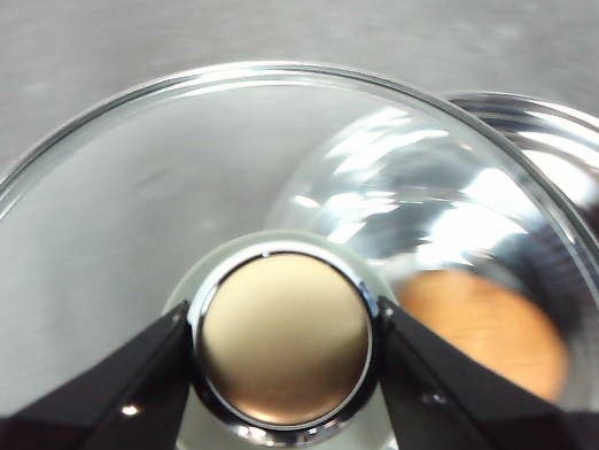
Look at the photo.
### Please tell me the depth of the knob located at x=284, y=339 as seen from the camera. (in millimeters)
about 110 millimeters

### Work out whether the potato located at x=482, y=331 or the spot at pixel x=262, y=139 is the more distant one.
the spot at pixel x=262, y=139

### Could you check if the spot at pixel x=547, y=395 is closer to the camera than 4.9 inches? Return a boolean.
false

